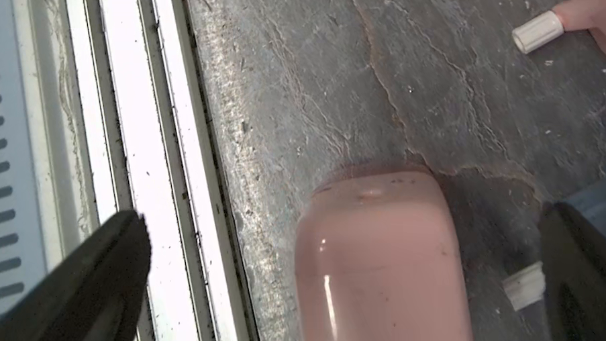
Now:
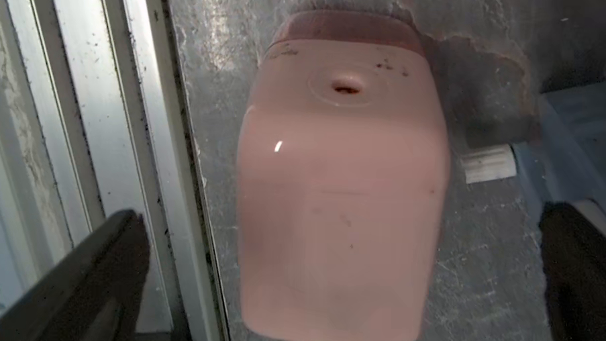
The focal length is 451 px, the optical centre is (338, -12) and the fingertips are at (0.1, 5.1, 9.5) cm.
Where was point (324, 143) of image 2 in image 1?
[355, 232]
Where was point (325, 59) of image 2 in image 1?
[351, 186]
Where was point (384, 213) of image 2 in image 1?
[412, 281]
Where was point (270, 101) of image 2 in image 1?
[312, 217]
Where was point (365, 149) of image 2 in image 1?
[385, 227]
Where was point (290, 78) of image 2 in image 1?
[325, 201]
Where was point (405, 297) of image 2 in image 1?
out of view
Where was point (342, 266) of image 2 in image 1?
out of view
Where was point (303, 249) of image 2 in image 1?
[357, 337]
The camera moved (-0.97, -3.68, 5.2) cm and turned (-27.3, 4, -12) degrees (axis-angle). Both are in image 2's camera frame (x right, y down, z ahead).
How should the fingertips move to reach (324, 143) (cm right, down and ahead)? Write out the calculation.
Same point in image 1: (355, 232)
Lens distortion: small
Corrected for the turn = (355, 232) rotated by (27.3, -4, 12) degrees = (299, -6)
Parallax in y = -6 - 143 = -149 px
Pixels from centre = -6 - (-12) = 6 px
Depth = (focal length * move down - pixels from centre * move ahead) / parallax = (451 * (-3.68) - 6 * 5.2) / (-149) = (-1659.68 - 31.2) / (-149) = -1690.88 / (-149) = 11.3 cm
Right of the camera: about -0.3 cm
Down from the camera: about 3.6 cm
Offset = (right, down, depth) - fingertips = (-0.3, 3.6, 11.3) - (0.1, 5.1, 9.5) = (-0.4, -1.5, 1.8) cm
Between the fingers? no
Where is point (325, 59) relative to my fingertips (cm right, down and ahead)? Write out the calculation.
Same point in image 1: (351, 186)
Lens distortion: small, but non-square pixels can throw off triangulation
Estimated depth: about 13.1 cm
Right of the camera: about -0.4 cm
Down from the camera: about 1.9 cm
Offset = (right, down, depth) - fingertips = (-0.4, 1.9, 13.1) - (0.1, 5.1, 9.5) = (-0.5, -3.2, 3.6) cm
Between the fingers? no
